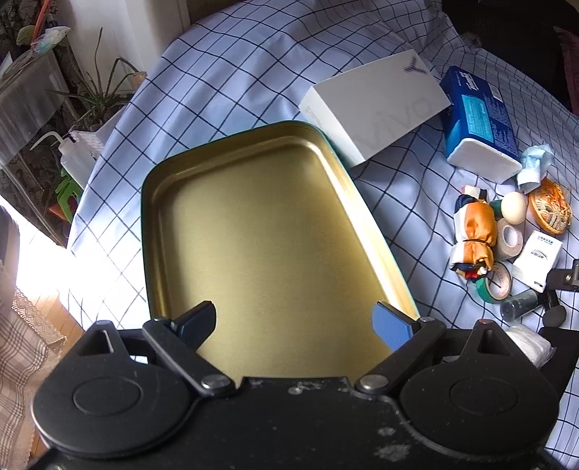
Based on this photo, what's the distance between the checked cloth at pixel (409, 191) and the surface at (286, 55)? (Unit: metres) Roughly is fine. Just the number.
0.23
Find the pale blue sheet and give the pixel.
(231, 68)
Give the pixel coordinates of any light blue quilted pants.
light blue quilted pants not found
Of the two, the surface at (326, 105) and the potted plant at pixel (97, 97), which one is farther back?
potted plant at pixel (97, 97)
